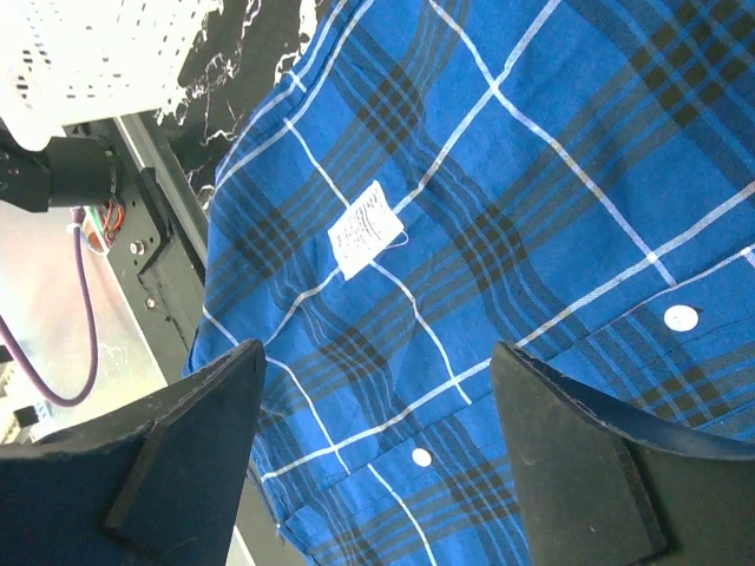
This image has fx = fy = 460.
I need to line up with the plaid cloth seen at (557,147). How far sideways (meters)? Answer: right 0.082
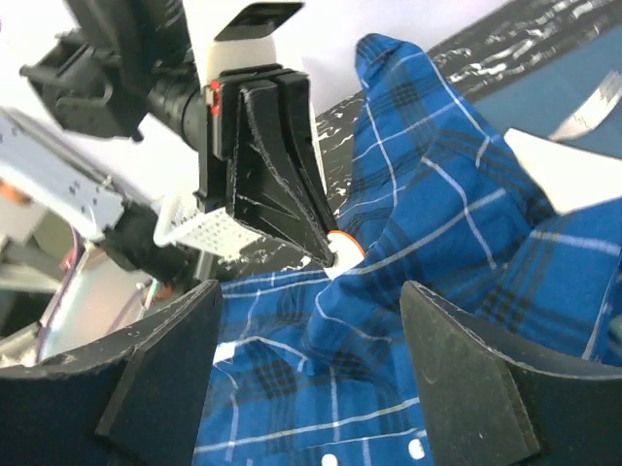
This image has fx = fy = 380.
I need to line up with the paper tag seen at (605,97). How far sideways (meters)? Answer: right 0.273
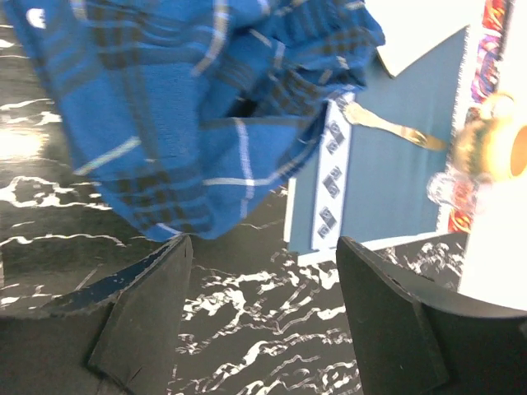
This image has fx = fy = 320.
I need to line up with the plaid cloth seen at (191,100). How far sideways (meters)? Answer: left 0.034
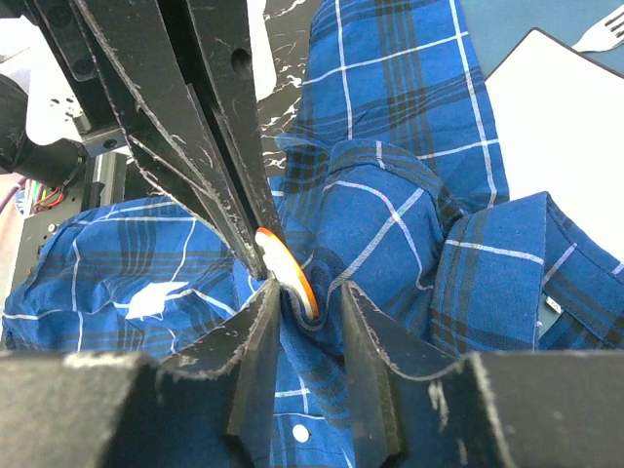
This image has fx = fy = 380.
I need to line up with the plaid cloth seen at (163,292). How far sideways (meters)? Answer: left 0.132
